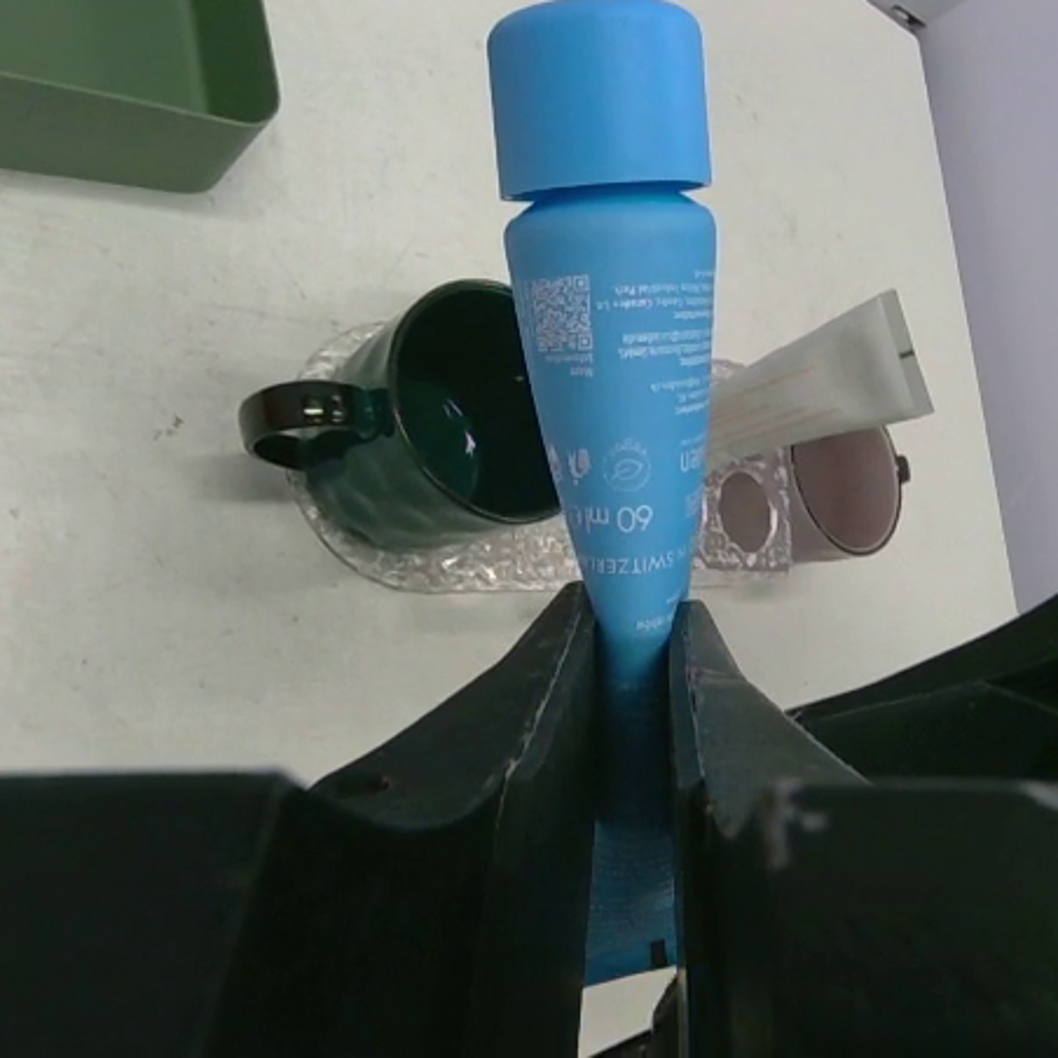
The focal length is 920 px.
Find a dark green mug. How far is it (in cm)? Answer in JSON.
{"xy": [445, 368], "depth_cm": 37.4}
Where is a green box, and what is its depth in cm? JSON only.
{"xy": [92, 57], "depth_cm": 33.1}
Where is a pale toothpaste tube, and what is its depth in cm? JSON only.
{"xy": [846, 378], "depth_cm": 35.8}
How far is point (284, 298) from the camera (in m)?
0.37
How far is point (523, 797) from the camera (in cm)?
7.5
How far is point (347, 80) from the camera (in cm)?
40.5
